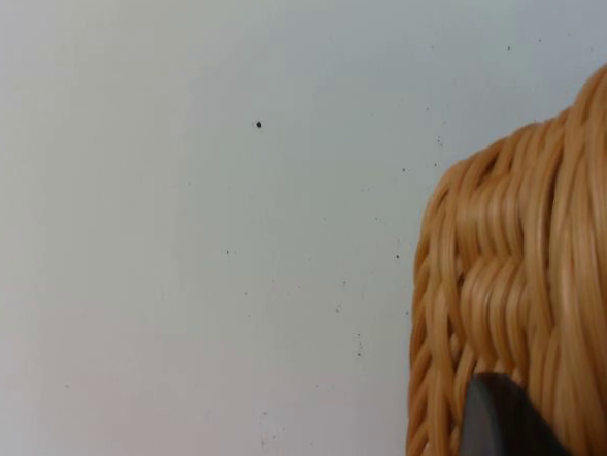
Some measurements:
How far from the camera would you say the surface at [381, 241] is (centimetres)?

27.2 cm, roughly.

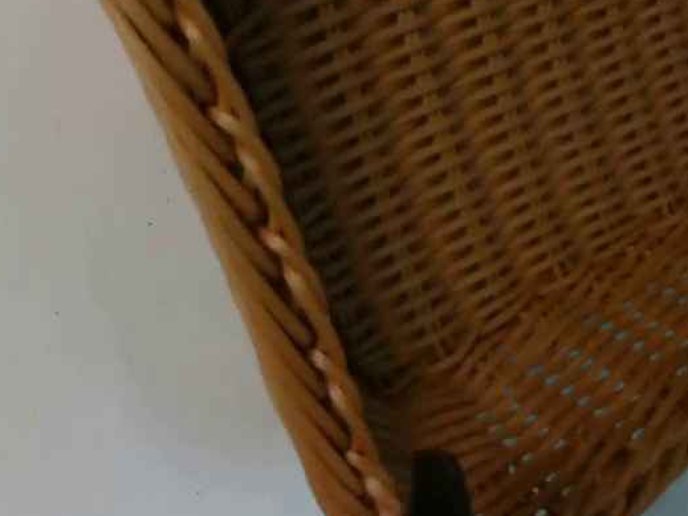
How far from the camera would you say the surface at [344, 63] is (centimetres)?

20.3 cm, roughly.

